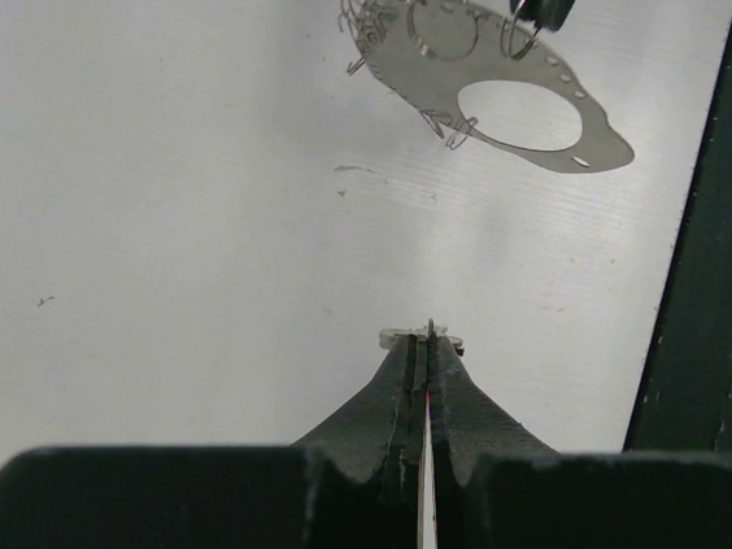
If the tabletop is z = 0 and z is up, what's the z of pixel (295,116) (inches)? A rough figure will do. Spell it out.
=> zero inches
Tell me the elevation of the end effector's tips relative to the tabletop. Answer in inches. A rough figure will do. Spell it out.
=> nine inches
